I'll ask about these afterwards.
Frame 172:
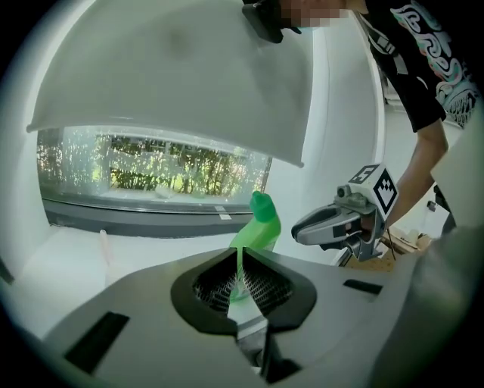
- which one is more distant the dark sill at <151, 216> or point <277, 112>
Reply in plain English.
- It would be the dark sill at <151, 216>.
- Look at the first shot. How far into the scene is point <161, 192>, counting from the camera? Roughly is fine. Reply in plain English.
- It's about 43 centimetres away.
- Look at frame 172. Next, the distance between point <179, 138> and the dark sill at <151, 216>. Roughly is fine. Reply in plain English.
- 33 centimetres or so.
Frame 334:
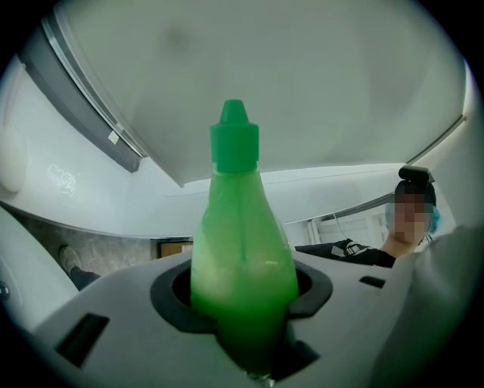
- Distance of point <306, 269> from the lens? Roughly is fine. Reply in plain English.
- Estimated at 6 centimetres.
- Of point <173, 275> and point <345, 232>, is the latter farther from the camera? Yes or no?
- yes
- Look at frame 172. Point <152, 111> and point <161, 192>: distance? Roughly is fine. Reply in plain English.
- Looks like 37 centimetres.
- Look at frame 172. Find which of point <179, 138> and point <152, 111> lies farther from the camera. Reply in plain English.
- Looks like point <179, 138>.
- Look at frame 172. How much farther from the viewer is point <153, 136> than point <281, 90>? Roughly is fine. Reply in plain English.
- Point <153, 136> is 14 centimetres farther back.
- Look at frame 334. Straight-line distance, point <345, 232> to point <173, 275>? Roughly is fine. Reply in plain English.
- My estimate is 81 centimetres.
